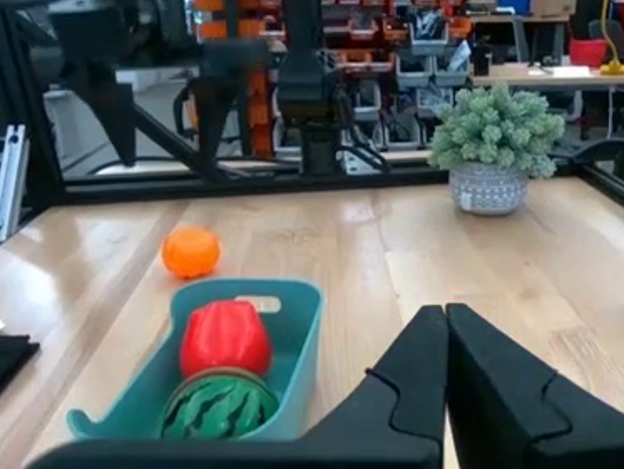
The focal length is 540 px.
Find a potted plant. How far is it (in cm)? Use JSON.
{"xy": [496, 133], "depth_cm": 57.2}
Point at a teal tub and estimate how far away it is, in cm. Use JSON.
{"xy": [131, 421], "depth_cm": 29.4}
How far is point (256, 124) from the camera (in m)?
2.392
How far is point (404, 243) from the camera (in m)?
0.567
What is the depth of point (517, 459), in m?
0.061
